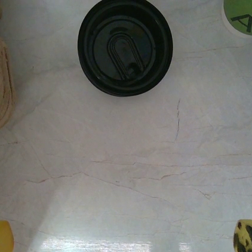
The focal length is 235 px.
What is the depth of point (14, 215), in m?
0.28
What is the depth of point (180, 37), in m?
0.26
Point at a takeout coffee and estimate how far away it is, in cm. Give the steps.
Pixel: (126, 46)
Edges: (77, 48), (172, 48)
Size in the image = 172 - 77 = 95 px
Actual size: about 9.0 cm
Distance from the camera = focal length * actual size / size in the image = 235 * 9.0 / 95 = 22.3 cm
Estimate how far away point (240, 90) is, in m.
0.26
